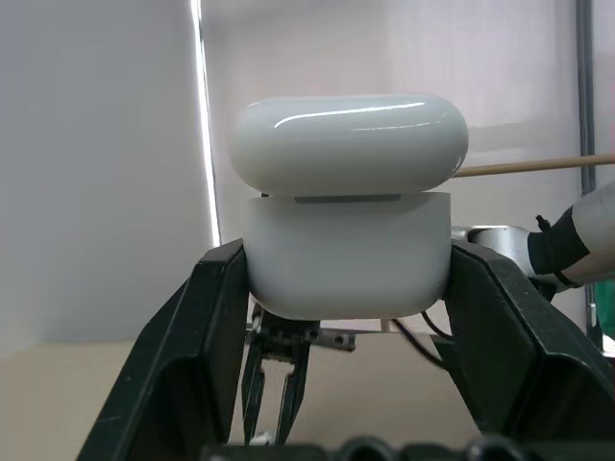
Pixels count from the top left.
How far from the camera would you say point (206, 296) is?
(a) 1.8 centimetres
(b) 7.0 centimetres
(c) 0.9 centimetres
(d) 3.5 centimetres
b
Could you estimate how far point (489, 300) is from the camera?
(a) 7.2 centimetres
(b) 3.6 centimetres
a
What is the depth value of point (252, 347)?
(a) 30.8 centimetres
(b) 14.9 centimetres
a
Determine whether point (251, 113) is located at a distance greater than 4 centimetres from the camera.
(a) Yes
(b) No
a
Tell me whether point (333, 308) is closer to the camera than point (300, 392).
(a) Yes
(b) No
a
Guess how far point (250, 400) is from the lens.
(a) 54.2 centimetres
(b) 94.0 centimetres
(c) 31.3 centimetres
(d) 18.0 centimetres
c
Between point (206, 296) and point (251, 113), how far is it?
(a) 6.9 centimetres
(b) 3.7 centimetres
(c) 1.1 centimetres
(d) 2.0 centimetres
b
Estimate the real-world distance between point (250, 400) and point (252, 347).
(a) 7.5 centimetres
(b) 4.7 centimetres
b
